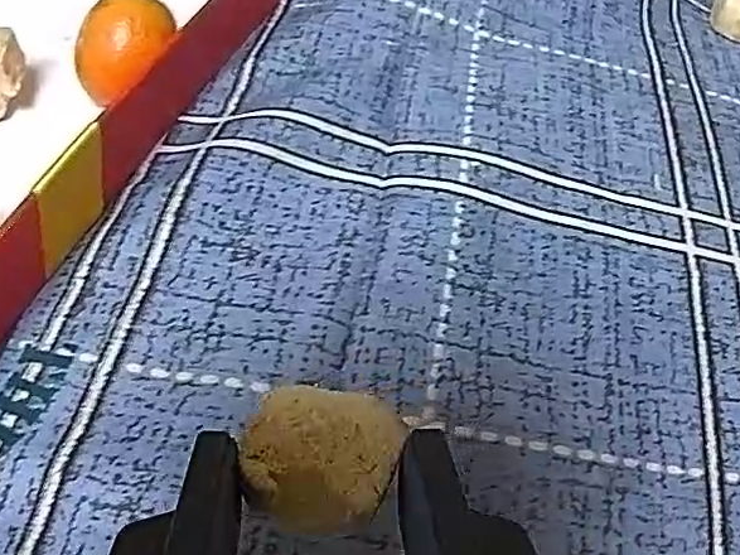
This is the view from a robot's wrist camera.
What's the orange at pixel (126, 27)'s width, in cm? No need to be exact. 3 cm
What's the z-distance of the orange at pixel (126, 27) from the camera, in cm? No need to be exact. 20 cm
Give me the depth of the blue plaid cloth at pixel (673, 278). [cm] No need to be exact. 19 cm
